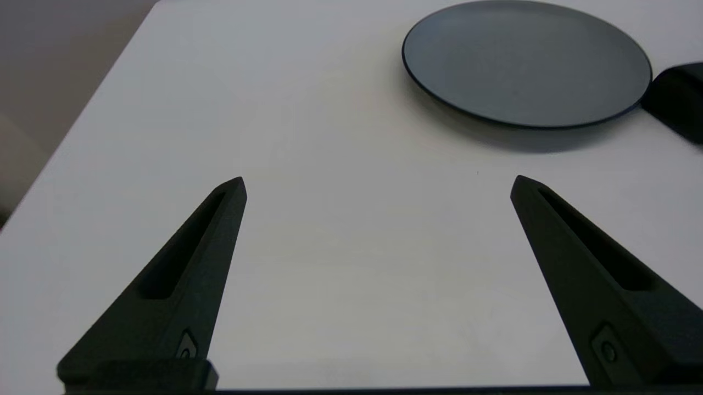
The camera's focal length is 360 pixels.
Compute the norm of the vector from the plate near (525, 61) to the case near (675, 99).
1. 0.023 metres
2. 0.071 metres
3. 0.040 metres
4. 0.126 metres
4

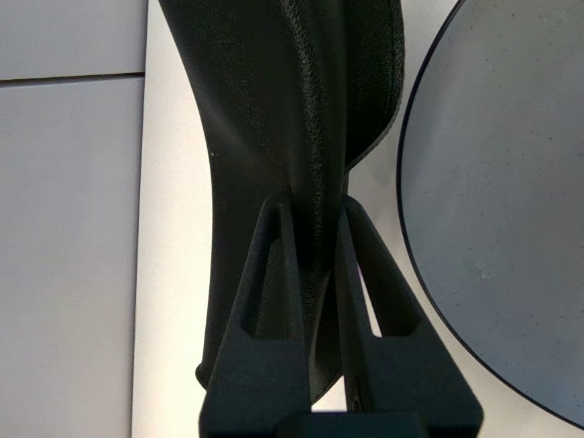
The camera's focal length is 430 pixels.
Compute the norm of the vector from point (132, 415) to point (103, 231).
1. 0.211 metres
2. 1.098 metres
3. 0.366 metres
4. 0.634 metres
1

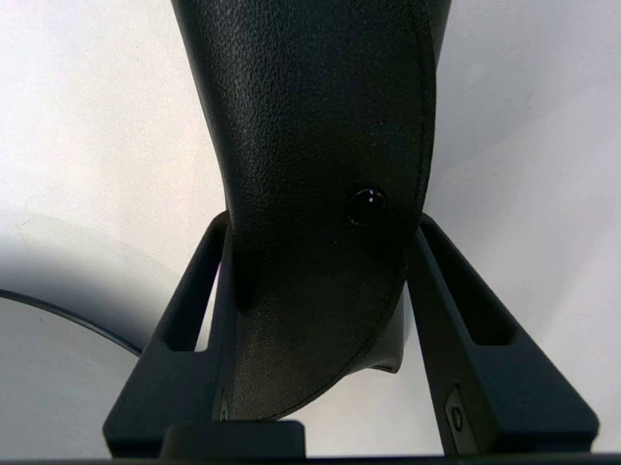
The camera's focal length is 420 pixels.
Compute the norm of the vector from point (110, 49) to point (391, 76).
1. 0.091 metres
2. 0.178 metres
1

